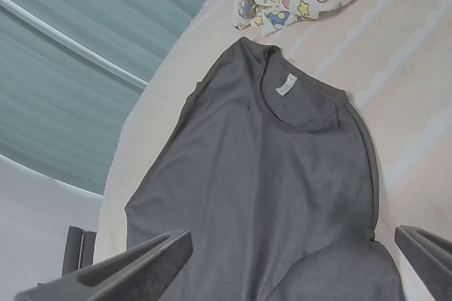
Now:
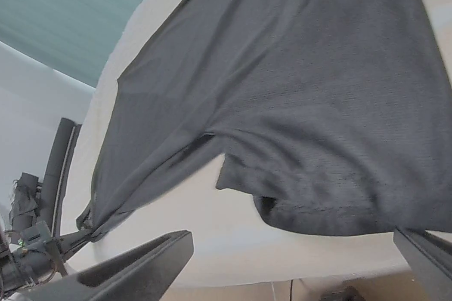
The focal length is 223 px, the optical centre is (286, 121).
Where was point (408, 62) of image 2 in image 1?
[340, 244]
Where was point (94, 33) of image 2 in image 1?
[90, 143]
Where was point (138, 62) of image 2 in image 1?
[142, 193]
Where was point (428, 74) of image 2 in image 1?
[354, 251]
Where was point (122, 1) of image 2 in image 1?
[112, 111]
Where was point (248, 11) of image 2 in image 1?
[226, 171]
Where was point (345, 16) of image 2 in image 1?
[295, 200]
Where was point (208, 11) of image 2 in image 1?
[195, 160]
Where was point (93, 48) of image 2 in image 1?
[91, 157]
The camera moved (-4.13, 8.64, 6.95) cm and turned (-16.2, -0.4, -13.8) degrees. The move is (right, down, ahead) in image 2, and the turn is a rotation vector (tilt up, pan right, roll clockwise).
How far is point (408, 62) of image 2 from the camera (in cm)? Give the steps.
In image 1: (340, 244)
Lens distortion: too large to triangulate
Estimated depth ≈ 10.9 cm
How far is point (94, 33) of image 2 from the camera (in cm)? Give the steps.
In image 1: (90, 143)
Lens distortion: too large to triangulate
Estimated depth ≈ 150.5 cm
